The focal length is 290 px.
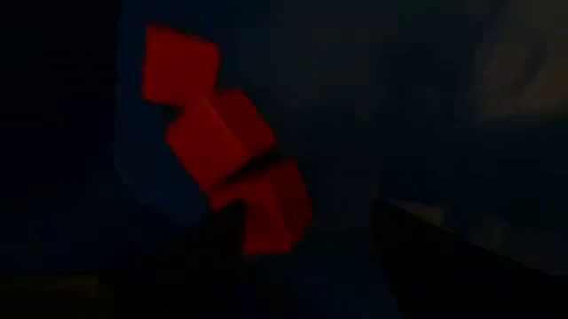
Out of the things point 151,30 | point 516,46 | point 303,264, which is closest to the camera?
point 516,46

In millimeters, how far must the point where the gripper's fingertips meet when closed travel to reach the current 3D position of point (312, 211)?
12

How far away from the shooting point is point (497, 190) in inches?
3.76

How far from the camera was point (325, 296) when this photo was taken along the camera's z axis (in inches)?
5.24

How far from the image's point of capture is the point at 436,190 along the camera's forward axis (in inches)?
4.05

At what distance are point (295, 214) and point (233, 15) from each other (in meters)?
0.081

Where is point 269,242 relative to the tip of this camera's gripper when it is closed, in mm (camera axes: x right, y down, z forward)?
(-16, 11, -2)

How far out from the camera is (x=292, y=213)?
0.108 metres

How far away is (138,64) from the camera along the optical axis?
0.136 meters

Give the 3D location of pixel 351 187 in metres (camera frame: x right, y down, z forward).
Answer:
(0.026, 0.010, 0.114)

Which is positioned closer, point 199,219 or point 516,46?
point 516,46

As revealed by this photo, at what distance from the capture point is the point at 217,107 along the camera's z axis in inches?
3.86

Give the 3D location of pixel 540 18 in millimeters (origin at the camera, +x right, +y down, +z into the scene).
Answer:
(71, -40, 80)

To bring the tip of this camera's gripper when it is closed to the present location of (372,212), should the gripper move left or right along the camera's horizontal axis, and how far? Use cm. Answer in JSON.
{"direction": "right", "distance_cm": 2.3}

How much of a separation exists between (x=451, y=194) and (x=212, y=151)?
0.086 metres

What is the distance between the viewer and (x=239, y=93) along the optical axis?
0.369 feet

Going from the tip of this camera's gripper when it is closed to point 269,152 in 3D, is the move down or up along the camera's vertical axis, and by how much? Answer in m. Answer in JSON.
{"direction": "up", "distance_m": 0.023}

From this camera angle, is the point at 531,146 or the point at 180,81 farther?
the point at 180,81

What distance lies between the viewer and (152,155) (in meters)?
0.149

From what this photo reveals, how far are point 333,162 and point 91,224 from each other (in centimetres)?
11.8

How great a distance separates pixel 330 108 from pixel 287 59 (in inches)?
0.97

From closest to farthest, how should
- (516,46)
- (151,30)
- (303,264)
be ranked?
(516,46)
(151,30)
(303,264)

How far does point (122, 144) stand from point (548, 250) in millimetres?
191

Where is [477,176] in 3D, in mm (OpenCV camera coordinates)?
(65, 5, 97)

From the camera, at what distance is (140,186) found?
157 mm
